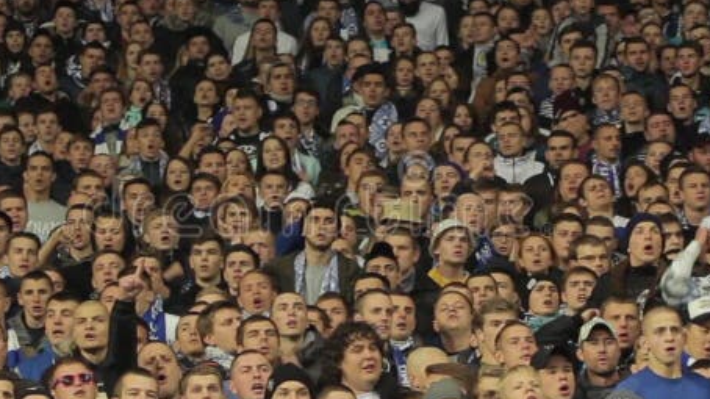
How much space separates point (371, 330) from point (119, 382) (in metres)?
1.74

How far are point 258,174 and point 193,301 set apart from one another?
3.71 metres

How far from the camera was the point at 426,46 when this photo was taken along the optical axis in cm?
3722

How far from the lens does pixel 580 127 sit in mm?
32605

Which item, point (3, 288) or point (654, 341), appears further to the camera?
point (3, 288)

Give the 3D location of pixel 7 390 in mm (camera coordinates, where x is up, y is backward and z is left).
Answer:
(-845, -21959, 1541)

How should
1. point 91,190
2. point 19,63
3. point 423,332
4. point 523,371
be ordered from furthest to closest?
point 19,63, point 91,190, point 423,332, point 523,371

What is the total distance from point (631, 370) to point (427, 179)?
24.2 ft

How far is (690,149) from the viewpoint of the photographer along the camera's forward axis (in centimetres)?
3205

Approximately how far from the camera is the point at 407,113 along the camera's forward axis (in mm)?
34221

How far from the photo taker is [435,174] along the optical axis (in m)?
30.8

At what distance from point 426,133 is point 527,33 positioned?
3734 millimetres

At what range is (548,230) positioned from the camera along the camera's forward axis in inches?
1172

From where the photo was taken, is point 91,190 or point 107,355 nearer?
point 107,355

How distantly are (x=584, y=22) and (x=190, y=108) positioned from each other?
10.6ft

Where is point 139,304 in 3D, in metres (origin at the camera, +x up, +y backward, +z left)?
(-0.58, -27.31, 1.18)

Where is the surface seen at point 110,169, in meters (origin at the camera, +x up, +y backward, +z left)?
(0.19, -32.52, 1.60)

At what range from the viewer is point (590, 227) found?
28.0 m

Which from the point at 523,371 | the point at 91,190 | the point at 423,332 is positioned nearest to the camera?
the point at 523,371

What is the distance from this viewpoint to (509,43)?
3501 centimetres

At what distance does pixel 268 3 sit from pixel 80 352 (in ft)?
42.2

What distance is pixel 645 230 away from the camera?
87.1ft

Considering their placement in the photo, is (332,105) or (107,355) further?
(332,105)
